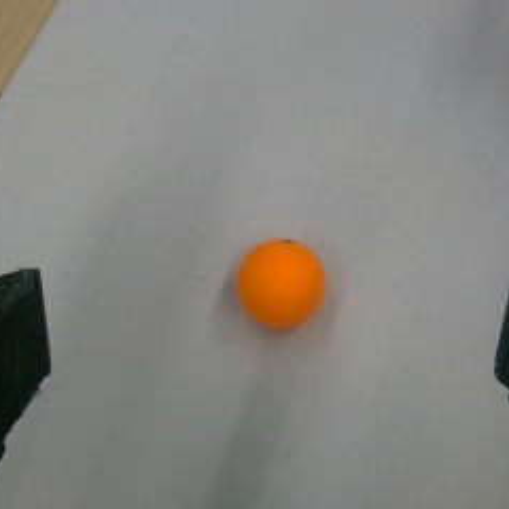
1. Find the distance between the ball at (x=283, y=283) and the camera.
I'd estimate 198mm.
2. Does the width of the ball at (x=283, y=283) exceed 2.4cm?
Yes.
